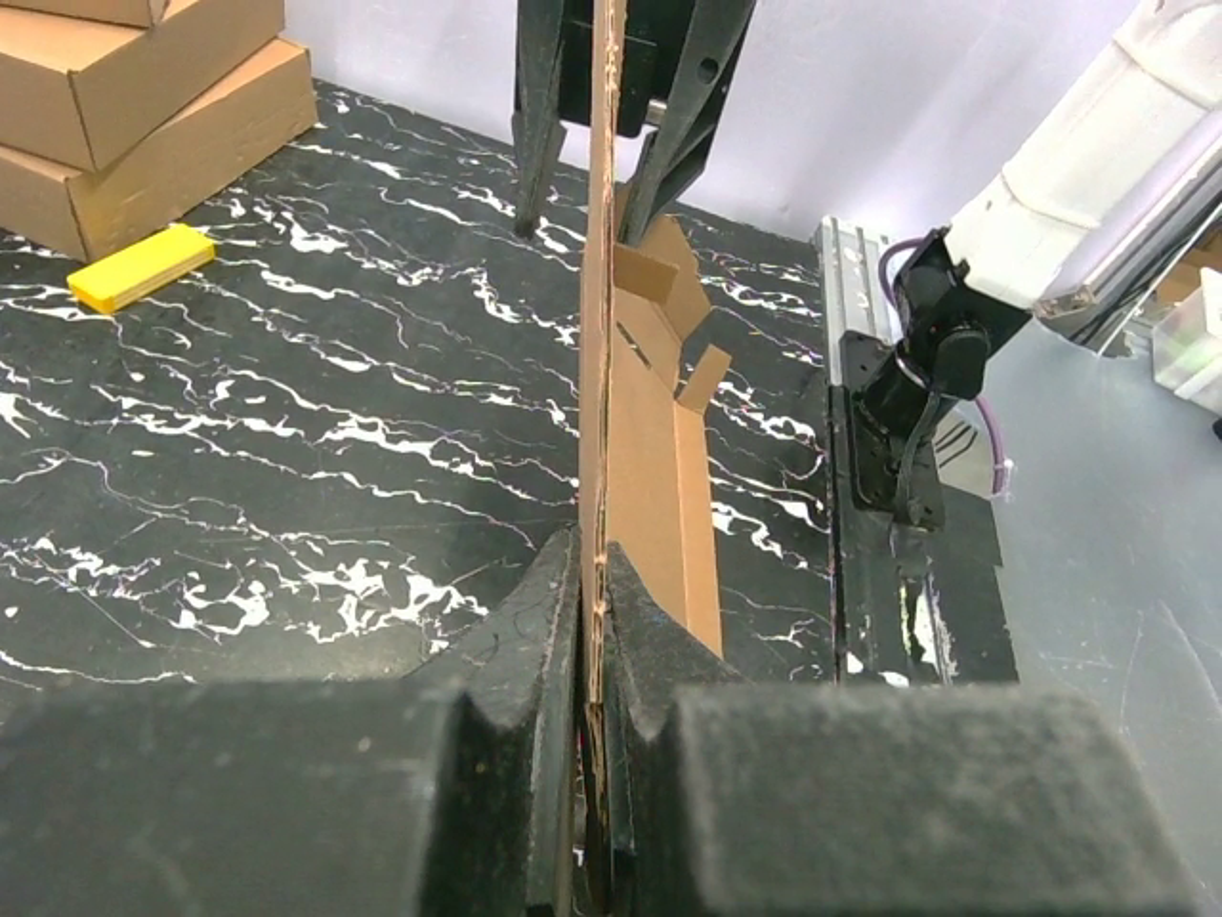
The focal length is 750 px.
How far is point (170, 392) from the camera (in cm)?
43.8
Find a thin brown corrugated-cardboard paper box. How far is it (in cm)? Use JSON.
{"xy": [86, 214], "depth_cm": 46.2}
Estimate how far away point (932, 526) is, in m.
0.533
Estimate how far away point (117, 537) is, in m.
0.374
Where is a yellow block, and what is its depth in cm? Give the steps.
Pixel: (155, 262)
Endpoints: (81, 299), (204, 237)
Span in pixels = √((204 - 81)² + (299 - 237)²) = 138 px
Physical span ≈ 8.8 cm
Distance = focal length × physical span / span in pixels = 750 × 8.8 / 138 = 47.8 cm
